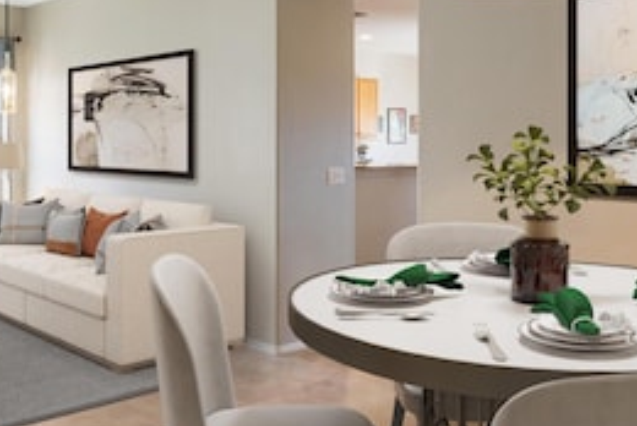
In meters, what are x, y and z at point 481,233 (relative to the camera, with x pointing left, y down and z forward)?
(-0.60, 0.06, 3.09)

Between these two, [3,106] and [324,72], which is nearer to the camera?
[324,72]

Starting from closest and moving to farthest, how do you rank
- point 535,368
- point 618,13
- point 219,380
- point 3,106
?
1. point 535,368
2. point 219,380
3. point 618,13
4. point 3,106

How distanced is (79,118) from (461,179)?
3493mm

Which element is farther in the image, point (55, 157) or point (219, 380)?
point (55, 157)

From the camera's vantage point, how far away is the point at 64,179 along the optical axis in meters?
6.23

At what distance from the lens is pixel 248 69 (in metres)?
4.61

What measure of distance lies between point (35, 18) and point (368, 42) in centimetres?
404

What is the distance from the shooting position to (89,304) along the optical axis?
4185mm

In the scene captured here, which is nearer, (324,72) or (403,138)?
(324,72)

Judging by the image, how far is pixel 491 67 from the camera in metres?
3.56

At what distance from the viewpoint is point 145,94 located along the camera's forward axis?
5.31 m

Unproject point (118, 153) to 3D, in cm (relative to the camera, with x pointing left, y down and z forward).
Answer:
(151, -45, 560)

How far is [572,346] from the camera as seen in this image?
1586 mm

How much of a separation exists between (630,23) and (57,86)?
463 cm

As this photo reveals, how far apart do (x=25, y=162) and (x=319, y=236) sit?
3.30 m

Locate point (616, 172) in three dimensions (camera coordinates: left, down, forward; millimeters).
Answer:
(-1151, -179, 3245)

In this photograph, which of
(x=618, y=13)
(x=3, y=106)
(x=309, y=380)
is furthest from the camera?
(x=3, y=106)

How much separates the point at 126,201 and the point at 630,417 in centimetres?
446

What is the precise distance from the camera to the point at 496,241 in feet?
10.1

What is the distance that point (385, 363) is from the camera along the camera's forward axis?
1.56 metres

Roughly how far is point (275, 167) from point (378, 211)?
2120mm

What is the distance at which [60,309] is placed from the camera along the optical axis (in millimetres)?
4431
